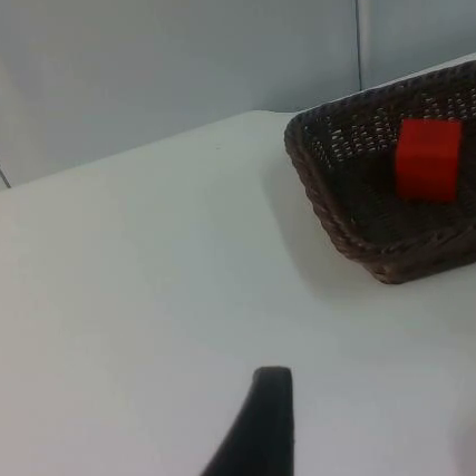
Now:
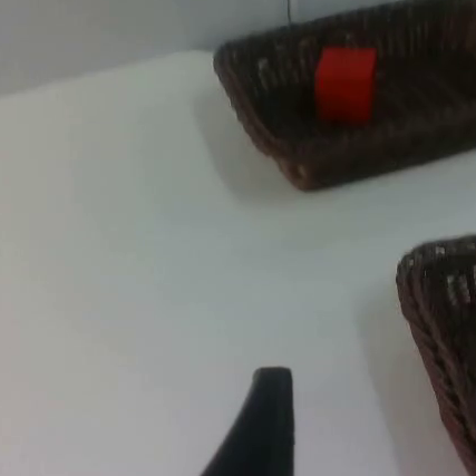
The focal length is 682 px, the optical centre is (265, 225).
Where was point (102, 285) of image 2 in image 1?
[176, 397]
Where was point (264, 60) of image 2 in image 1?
[338, 132]
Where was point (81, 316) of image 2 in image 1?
[157, 433]
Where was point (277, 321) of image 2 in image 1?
[364, 446]
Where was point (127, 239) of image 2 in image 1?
[200, 339]
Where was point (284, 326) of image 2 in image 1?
[373, 451]
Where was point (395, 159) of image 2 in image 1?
out of view
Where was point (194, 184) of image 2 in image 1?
[267, 272]
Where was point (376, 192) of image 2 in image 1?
[465, 282]
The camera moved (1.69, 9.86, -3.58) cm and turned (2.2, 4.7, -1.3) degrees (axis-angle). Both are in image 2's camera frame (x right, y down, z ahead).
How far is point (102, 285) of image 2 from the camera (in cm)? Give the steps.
In image 1: (176, 397)
Lens distortion: small
Without the rotation = (176, 397) rotated by (-2.2, -4.7, 1.3) degrees = (113, 425)
Shift in y = 425 − 285 = 140 px
Pixels from centre = 425 − 225 = 200 px
Depth = (focal length × move down − pixels from centre × move ahead) ÷ shift = (682 × 9.86 − 200 × (-3.58)) ÷ 140 = (6724.52 − (-716)) ÷ 140 = 7440.52 ÷ 140 = 53.1 cm
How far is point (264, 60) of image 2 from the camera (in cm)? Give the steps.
In image 1: (338, 132)
Lens distortion: small
Without the rotation = (338, 132) rotated by (-2.2, -4.7, 1.3) degrees = (283, 160)
Shift in y = 160 − 60 = 100 px
Pixels from centre = 160 − 225 = -65 px
Depth = (focal length × move down − pixels from centre × move ahead) ÷ shift = (682 × 9.86 − (-65) × (-3.58)) ÷ 100 = (6724.52 − 232.7) ÷ 100 = 6491.82 ÷ 100 = 64.9 cm
